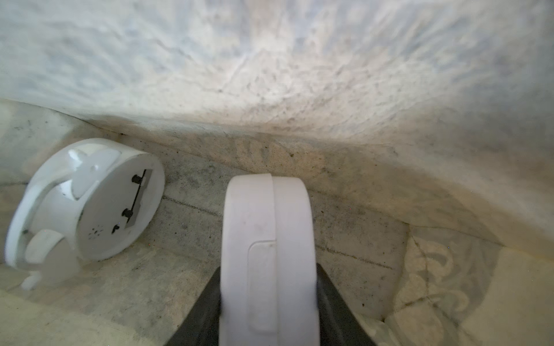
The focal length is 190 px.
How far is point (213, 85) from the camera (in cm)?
6.2
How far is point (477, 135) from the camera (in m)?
0.069
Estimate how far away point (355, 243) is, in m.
0.201
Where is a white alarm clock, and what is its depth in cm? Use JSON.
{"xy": [124, 199], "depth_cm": 16.3}
